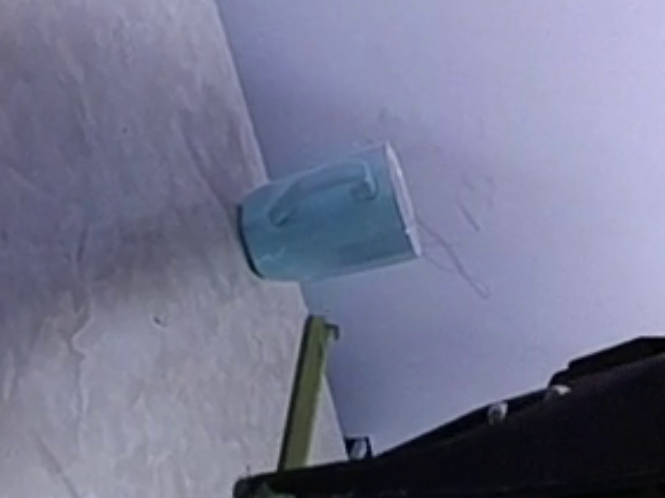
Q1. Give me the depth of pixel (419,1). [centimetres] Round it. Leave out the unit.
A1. 73

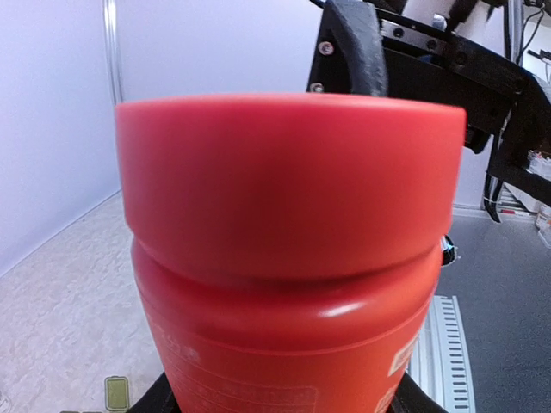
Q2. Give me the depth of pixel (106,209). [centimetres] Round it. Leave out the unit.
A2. 71

